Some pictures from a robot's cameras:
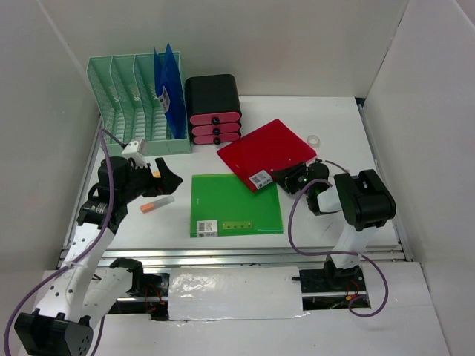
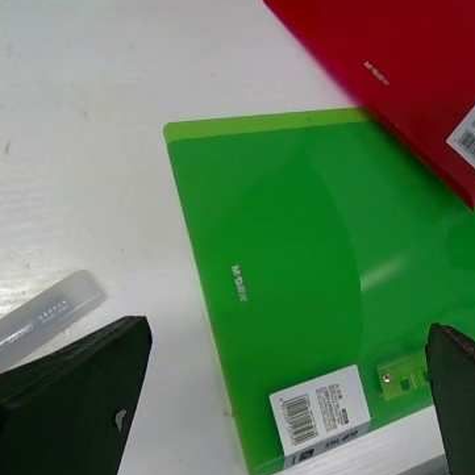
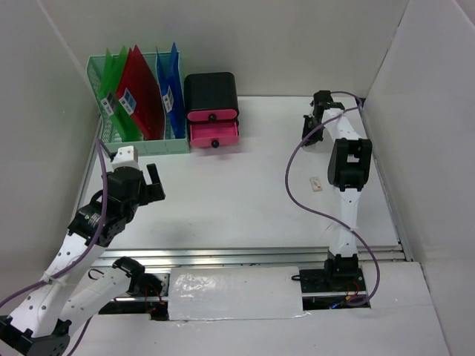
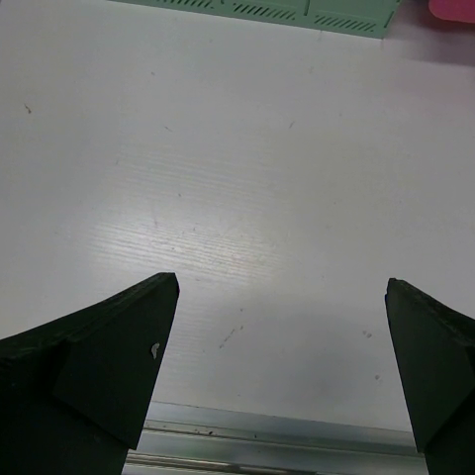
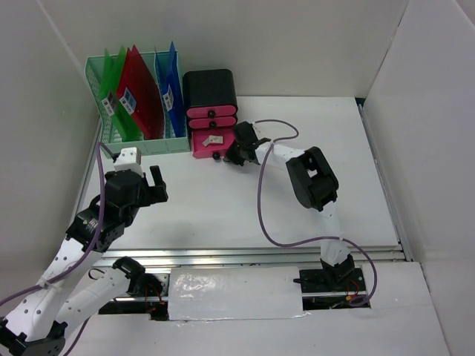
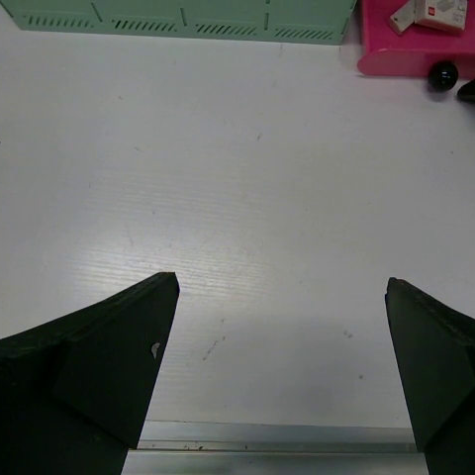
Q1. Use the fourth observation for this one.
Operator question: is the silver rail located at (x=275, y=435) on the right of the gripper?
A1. No

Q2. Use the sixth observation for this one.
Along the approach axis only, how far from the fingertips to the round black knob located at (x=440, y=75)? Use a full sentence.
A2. The remaining forward travel before the fingers are even with the round black knob located at (x=440, y=75) is 12 inches.

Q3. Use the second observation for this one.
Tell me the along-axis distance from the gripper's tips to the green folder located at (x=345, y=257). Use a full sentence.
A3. Only counting the approach direction, the green folder located at (x=345, y=257) is forward of the fingertip plane by 7 inches.

